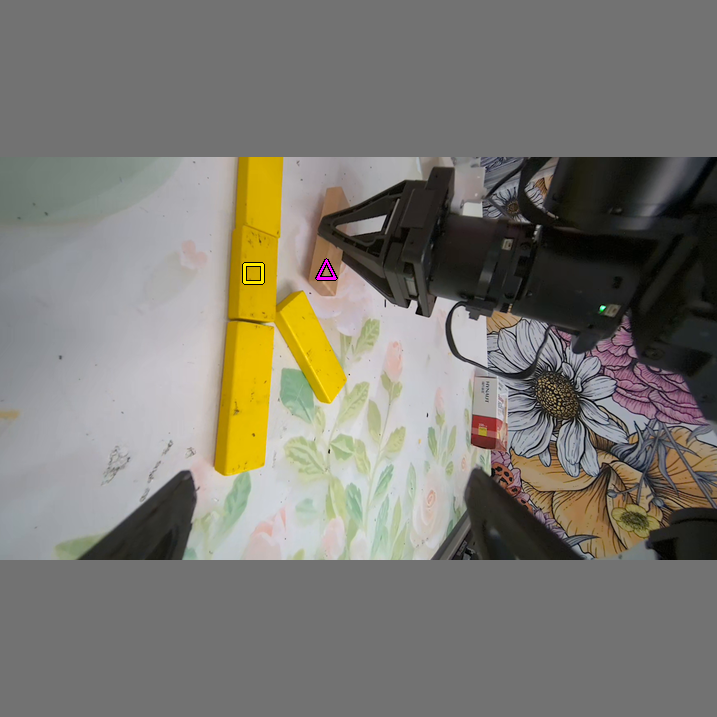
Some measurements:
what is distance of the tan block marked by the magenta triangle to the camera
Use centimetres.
I'd estimate 23.6cm.
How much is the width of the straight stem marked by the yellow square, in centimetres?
The straight stem marked by the yellow square: about 3.1cm.
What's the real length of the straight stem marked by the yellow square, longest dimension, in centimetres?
It's 5.8cm long.
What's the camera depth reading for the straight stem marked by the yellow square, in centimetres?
About 18.5cm from the camera.
